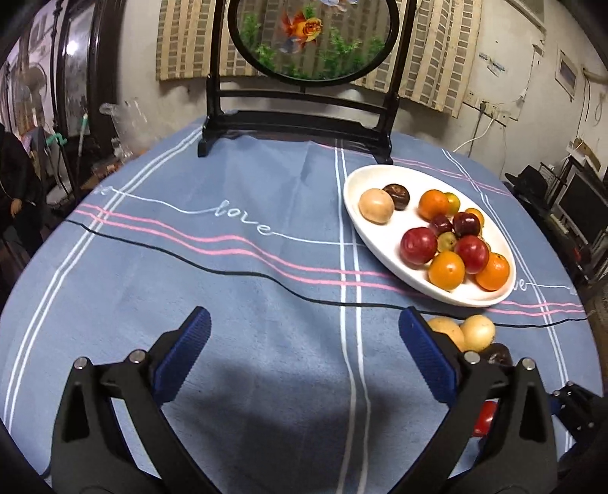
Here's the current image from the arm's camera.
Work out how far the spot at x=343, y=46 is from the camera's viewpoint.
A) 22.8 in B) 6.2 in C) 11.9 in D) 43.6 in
C
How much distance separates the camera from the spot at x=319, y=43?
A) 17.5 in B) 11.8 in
B
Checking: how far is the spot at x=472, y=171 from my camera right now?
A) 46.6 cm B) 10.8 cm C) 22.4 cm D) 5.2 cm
A
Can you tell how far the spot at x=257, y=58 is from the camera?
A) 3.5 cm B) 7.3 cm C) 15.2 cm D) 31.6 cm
D
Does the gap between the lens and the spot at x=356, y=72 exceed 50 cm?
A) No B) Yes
A
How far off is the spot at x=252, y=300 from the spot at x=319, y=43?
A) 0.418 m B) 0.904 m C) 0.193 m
A
